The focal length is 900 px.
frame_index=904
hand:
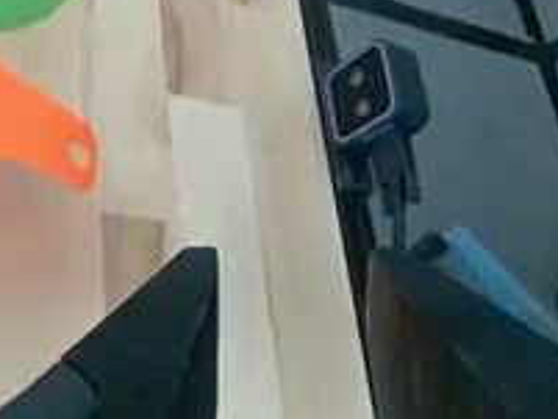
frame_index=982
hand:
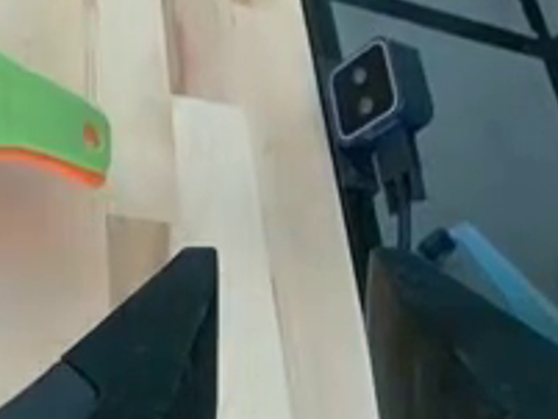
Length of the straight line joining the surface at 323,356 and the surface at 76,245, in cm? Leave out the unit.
12.8
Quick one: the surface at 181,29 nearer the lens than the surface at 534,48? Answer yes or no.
Yes
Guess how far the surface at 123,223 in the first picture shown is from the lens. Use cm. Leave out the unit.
39.5
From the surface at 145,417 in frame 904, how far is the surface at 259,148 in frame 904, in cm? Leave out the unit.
39.8
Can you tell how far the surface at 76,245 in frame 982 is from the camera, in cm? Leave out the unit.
37.6
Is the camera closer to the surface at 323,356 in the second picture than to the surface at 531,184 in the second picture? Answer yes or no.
Yes
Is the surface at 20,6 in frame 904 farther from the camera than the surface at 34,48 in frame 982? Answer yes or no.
No
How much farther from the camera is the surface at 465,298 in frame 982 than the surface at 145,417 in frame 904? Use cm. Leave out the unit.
2.7
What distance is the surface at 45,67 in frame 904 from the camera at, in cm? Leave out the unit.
40.5
